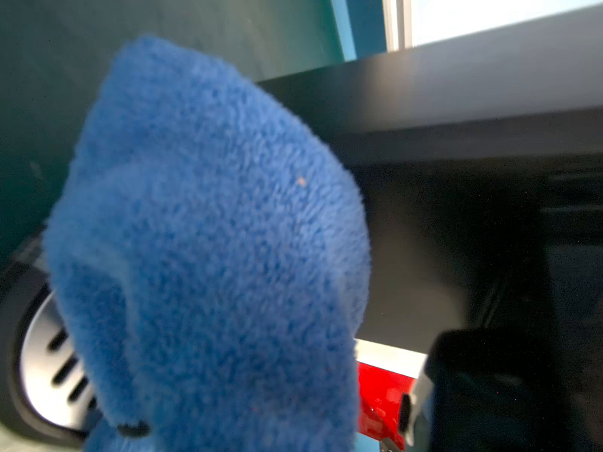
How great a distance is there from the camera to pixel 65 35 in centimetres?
9.8

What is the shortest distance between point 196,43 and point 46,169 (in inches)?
4.21

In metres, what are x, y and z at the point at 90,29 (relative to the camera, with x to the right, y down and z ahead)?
(-0.091, -0.079, 0.105)

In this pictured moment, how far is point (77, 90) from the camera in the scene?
0.338 ft

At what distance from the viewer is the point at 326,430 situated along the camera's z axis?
2.08 inches

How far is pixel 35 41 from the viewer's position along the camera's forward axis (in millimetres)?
91

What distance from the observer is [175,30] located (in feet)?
0.456

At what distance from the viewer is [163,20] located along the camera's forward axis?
5.24 inches

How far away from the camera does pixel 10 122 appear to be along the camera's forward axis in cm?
8.6

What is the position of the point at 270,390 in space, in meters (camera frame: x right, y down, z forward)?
(-0.007, 0.032, 0.052)

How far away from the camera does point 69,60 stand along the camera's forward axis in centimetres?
10.0

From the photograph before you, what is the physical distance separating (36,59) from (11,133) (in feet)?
0.094

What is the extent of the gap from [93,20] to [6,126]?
0.056 metres

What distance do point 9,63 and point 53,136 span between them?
24 mm

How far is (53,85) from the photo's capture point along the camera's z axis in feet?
0.316

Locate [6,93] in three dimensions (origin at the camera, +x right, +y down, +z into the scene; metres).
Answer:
(-0.106, -0.045, 0.085)
